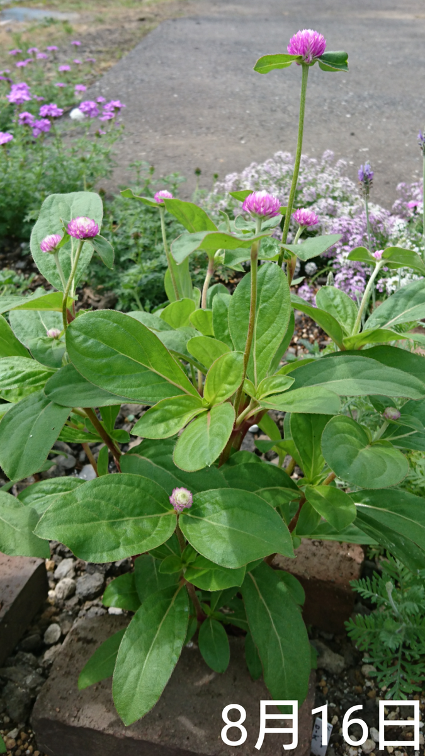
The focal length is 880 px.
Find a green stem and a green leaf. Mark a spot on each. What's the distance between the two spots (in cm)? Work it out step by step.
Green stem: at (297, 159), depth ≈ 55.8 cm
Green leaf: at (109, 518), depth ≈ 54.4 cm
Gap across the image ≈ 25.4 cm
Depth gap = 55.8 - 54.4 = 1.4 cm
Distance = √(gap across the image² + depth gap²) = √(25.4² + 1.4²) = 25.4 cm
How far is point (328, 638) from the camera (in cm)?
76.1
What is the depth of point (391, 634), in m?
0.698
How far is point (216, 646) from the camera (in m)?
0.656
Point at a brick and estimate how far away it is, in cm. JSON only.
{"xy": [325, 579], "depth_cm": 72.9}
